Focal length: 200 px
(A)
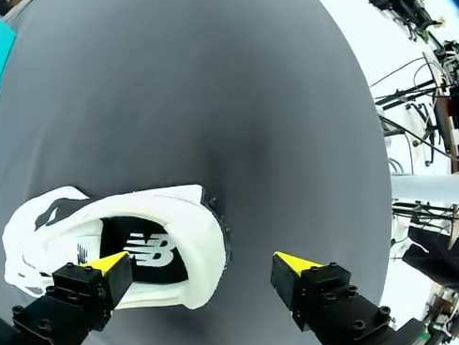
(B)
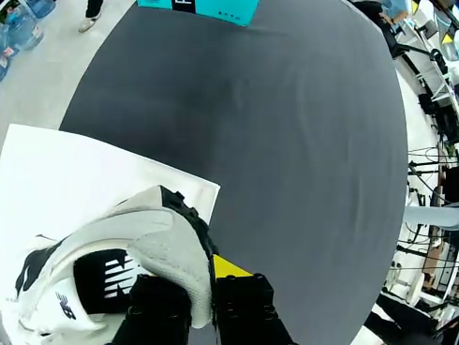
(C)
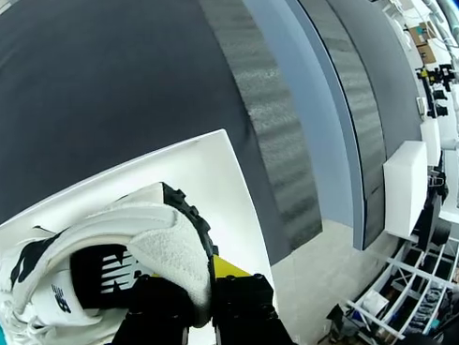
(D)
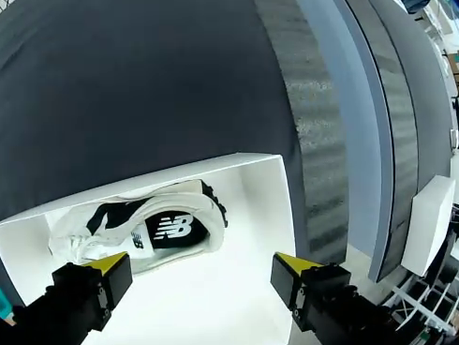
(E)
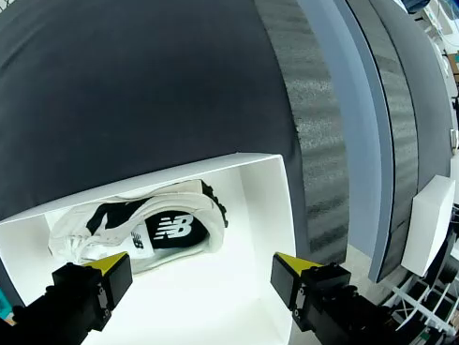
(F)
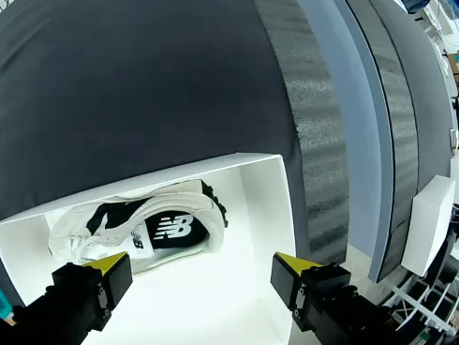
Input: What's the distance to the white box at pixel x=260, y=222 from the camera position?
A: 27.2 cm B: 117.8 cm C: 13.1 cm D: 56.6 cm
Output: A
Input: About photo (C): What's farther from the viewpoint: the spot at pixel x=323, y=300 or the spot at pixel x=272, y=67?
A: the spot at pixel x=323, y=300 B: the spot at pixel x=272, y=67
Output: A
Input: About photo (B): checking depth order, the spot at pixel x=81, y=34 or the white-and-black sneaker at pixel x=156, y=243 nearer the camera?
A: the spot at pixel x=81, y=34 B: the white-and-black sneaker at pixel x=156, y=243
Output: B
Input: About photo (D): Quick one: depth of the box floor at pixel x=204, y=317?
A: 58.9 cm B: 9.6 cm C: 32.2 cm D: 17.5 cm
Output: C
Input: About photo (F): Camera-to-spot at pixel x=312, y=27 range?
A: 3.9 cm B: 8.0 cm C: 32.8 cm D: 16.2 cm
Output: C
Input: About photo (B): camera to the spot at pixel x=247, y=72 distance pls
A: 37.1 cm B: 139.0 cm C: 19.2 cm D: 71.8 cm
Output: A
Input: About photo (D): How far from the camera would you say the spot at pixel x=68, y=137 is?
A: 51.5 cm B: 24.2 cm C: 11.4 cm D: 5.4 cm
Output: B
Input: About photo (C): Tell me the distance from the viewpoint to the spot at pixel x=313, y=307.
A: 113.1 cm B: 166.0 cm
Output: B
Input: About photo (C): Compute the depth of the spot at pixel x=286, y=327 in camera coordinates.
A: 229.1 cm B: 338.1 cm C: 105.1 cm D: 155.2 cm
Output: D
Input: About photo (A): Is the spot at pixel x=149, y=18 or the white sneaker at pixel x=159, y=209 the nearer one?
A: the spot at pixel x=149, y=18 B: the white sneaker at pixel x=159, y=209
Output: B
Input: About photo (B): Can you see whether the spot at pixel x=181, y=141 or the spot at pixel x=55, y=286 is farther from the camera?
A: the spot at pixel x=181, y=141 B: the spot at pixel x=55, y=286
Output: A
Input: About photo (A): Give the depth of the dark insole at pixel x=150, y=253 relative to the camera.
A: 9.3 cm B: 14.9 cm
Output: B
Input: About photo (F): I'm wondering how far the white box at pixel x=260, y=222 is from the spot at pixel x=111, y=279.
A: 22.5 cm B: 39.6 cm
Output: A
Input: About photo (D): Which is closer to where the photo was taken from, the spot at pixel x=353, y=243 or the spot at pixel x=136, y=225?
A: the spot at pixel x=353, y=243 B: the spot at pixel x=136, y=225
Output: B
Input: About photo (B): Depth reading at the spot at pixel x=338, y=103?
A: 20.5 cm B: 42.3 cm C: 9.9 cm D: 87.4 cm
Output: B
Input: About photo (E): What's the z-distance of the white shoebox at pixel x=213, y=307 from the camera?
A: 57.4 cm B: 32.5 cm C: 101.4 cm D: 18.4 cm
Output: B
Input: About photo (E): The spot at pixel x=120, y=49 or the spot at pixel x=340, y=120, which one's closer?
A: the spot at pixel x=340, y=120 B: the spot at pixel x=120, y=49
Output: B
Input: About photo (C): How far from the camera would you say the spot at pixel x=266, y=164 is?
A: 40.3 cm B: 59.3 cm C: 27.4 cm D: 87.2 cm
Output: A
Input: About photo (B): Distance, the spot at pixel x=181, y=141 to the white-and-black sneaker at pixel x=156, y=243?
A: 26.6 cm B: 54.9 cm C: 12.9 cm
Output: A
